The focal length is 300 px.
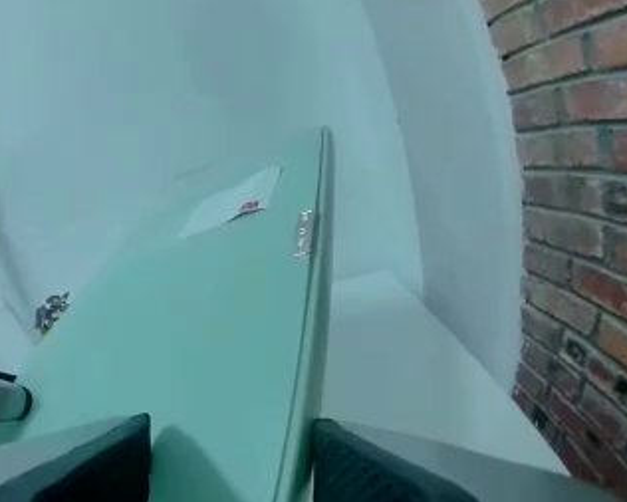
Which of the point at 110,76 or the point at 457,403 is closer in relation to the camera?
the point at 457,403

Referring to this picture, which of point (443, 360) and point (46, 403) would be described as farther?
point (443, 360)

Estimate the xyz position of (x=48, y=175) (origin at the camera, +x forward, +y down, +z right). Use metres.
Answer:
(0.511, -0.193, -0.590)

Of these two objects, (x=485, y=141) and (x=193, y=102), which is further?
(x=193, y=102)

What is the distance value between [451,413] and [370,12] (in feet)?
1.79

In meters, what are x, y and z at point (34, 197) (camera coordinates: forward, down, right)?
(0.513, -0.147, -0.643)

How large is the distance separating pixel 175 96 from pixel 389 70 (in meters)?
0.40

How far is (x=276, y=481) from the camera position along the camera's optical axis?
0.07 m

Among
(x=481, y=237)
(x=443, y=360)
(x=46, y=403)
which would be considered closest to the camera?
(x=46, y=403)

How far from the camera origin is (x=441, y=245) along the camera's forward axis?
51.8 centimetres

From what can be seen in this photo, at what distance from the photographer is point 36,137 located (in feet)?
1.60

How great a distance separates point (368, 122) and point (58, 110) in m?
0.66

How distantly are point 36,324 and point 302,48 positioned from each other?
765 millimetres

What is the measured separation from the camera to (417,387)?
0.32 meters

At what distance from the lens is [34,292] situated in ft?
1.83

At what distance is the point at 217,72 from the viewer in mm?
531

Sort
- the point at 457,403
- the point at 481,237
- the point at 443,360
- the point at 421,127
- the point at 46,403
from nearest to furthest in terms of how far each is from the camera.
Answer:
1. the point at 46,403
2. the point at 457,403
3. the point at 443,360
4. the point at 421,127
5. the point at 481,237

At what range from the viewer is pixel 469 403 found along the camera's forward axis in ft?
0.93

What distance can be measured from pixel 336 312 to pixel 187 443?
44.6cm

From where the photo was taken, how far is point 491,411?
26.8 centimetres

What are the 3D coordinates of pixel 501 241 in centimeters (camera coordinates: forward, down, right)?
(52.4, -2.1, 33.4)

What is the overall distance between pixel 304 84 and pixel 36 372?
0.61 metres

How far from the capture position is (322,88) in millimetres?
564
